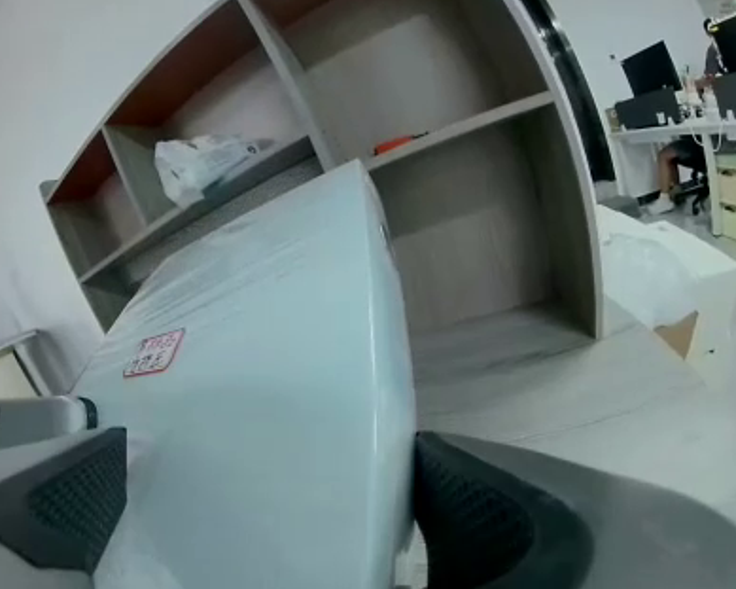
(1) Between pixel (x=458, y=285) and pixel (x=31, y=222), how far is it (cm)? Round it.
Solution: 135 cm
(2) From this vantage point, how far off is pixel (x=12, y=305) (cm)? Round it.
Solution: 77 cm
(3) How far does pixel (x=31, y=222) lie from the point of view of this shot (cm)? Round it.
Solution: 55 cm
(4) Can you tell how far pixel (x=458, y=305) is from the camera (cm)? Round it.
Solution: 48 cm
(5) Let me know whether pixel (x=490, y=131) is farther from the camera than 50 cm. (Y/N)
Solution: N
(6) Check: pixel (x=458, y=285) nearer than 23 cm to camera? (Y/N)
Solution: N
